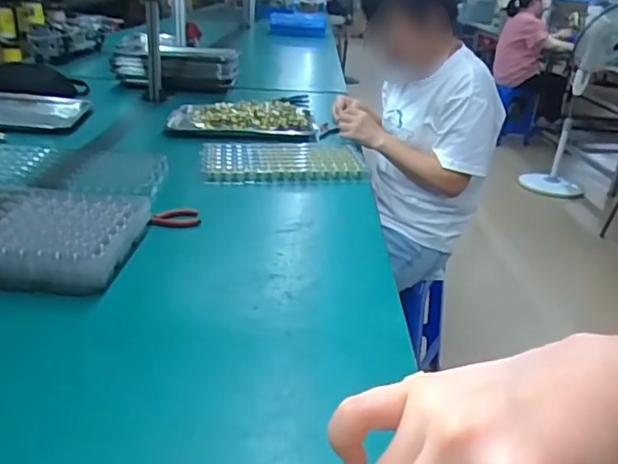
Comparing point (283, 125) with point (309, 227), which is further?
point (283, 125)

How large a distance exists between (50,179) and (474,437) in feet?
3.094

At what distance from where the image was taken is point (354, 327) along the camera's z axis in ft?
2.222

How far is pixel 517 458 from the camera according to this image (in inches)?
7.55

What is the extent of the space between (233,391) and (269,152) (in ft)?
2.352

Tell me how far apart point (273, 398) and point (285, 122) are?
0.959 metres

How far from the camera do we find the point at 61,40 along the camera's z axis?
6.298ft

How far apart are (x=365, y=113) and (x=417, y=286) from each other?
0.440m

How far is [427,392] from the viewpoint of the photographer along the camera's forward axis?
23.2 centimetres

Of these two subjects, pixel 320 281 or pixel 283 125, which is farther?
pixel 283 125

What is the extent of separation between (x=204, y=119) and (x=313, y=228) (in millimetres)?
615

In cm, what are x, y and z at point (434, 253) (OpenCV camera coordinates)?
(29.4, 4.9, 134.0)

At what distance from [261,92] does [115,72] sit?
44.1 centimetres

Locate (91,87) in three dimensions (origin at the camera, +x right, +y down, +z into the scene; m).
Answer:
(-0.633, -0.420, 1.662)

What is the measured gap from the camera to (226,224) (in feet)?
2.955

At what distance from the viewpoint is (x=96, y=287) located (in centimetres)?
69.0

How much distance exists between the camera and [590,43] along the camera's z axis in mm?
2510

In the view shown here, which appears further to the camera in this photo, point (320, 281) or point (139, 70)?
point (139, 70)

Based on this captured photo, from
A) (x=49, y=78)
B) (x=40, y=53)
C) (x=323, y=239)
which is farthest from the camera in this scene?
(x=40, y=53)

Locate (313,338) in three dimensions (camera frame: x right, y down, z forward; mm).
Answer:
(6, 122, 653)

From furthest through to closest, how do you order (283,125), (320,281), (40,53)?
(40,53), (283,125), (320,281)

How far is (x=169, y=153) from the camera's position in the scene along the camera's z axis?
46.49 inches

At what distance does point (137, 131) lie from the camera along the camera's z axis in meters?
1.332
